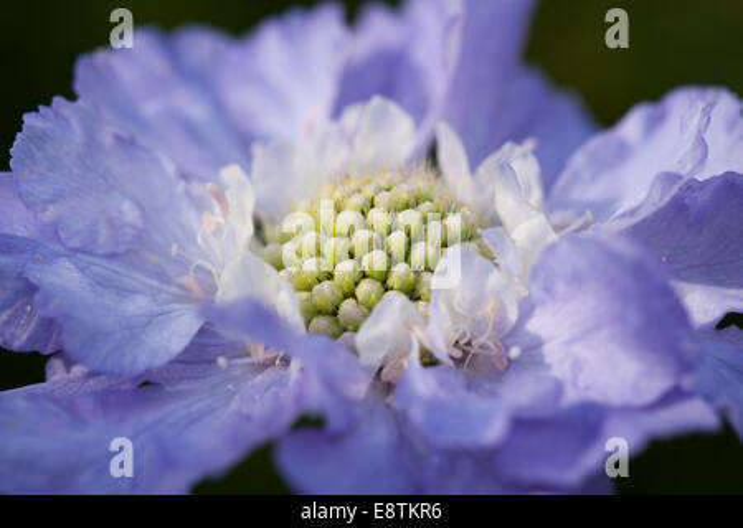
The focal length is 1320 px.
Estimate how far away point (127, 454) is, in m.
0.102
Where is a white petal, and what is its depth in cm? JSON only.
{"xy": [473, 301], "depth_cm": 10.7}
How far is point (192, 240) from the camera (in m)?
0.123
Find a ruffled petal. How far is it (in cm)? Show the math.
Pixel: (590, 439)
Endpoints: (496, 466), (709, 408)
Apparent size = sqrt((709 - 496)^2 + (466 - 408)^2) = 221 px
Physical size: about 1.6 cm
Depth = focal length * physical size / apparent size = 1320 * 1.6 / 221 = 9.6 cm
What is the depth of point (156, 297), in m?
0.116
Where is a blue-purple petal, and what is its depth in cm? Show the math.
Pixel: (610, 320)
Endpoints: (552, 245), (662, 393)
Apparent size = sqrt((662 - 552)^2 + (393 - 245)^2) = 184 px
Physical size: about 1.4 cm
Depth = focal length * physical size / apparent size = 1320 * 1.4 / 184 = 10.0 cm
